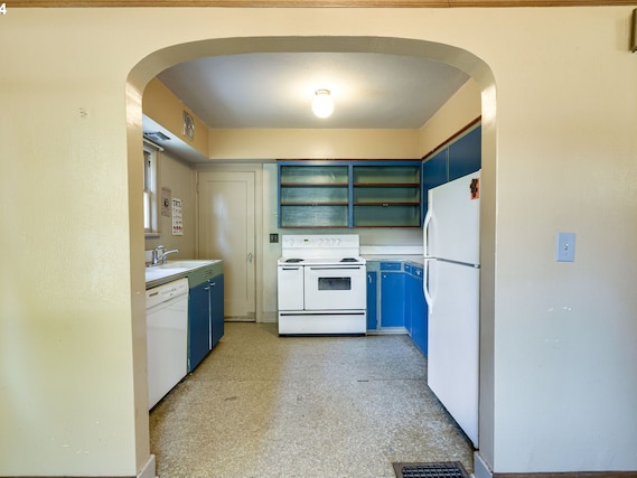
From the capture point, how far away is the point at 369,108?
10.1 feet

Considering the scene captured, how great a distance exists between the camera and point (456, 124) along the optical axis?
2704 mm

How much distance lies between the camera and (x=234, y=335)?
3516 mm

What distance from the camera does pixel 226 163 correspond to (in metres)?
3.92

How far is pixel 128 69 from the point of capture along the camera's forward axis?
1242 mm

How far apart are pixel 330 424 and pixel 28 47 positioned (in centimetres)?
248

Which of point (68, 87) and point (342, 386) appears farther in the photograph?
point (342, 386)

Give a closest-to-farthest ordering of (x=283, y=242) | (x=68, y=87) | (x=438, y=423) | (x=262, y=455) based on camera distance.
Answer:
1. (x=68, y=87)
2. (x=262, y=455)
3. (x=438, y=423)
4. (x=283, y=242)

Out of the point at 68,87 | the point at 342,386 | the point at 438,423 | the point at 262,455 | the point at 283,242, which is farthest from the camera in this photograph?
the point at 283,242

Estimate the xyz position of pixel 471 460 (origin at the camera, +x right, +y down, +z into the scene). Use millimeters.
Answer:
(828, 1197, 1595)

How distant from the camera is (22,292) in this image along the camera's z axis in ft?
4.13

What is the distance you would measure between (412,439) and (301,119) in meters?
3.13

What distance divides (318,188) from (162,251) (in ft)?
6.60

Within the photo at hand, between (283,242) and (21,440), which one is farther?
(283,242)

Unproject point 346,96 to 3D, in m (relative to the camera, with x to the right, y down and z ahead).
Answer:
(0.27, -1.37, 2.81)

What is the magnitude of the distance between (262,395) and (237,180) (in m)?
2.77

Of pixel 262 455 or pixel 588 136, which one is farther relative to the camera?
pixel 262 455

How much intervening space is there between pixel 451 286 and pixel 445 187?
629 mm

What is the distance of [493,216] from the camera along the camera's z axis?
132cm

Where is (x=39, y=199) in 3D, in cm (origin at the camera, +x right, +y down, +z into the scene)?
(-122, -17, 125)

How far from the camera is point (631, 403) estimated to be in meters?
1.33

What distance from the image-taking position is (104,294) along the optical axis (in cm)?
126

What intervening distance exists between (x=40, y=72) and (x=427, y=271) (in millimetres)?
2409
